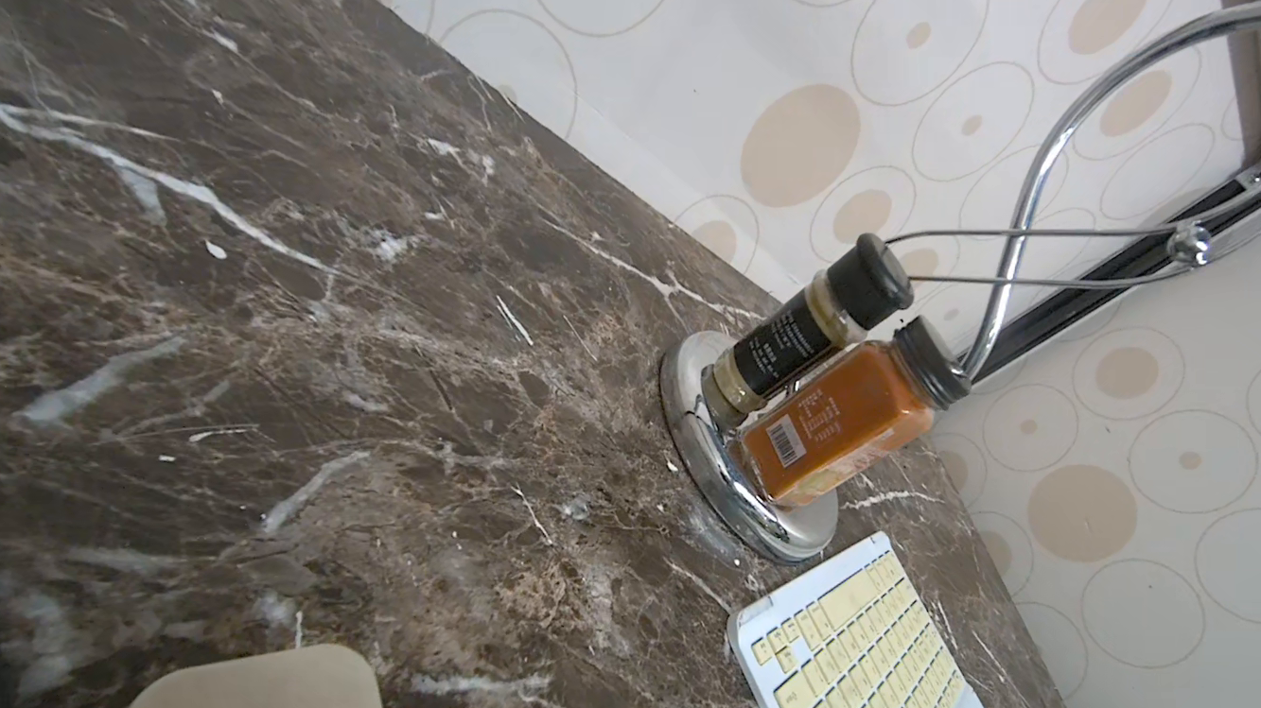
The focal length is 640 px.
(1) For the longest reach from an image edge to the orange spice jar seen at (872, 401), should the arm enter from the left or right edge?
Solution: left
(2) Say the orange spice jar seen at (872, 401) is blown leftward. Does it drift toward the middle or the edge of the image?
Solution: the middle
